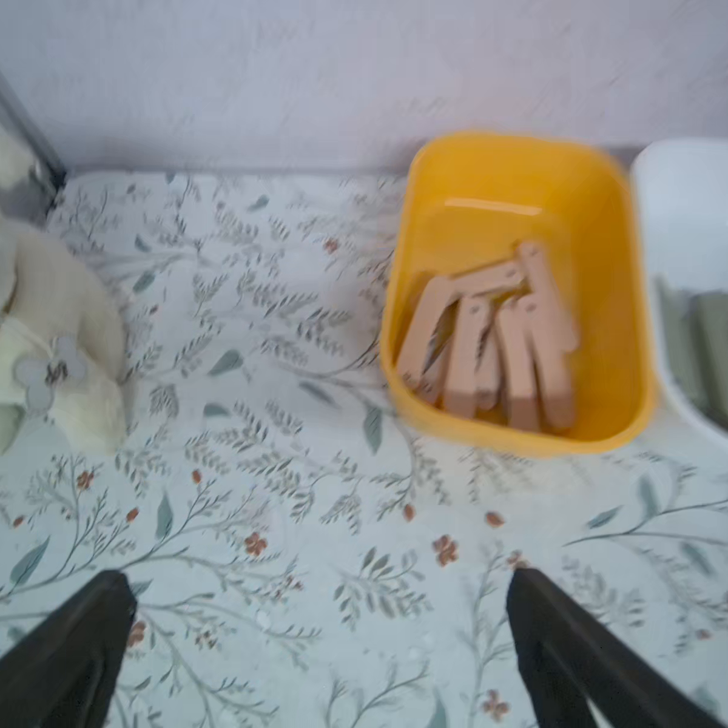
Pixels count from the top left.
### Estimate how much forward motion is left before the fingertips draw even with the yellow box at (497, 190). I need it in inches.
Approximately 13.0 in.

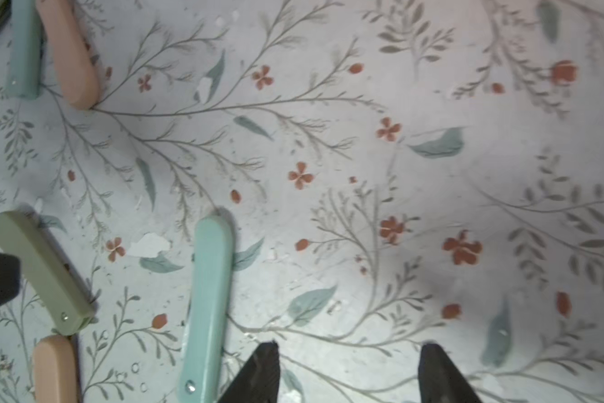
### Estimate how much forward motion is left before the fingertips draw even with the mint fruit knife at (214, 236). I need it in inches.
Approximately 3.2 in.

